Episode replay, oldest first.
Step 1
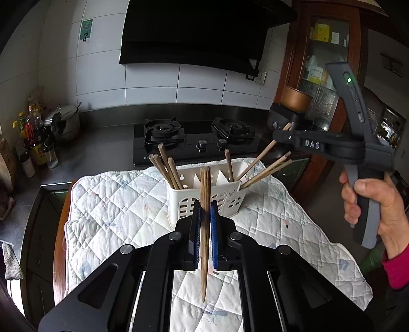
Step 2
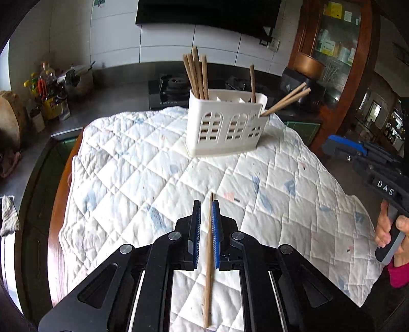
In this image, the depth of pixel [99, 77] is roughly 0.682 m.
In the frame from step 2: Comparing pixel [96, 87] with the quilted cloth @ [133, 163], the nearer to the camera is the quilted cloth @ [133, 163].
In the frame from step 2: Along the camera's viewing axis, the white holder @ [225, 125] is 0.319 m out.
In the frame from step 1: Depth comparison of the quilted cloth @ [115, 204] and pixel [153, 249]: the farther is the quilted cloth @ [115, 204].
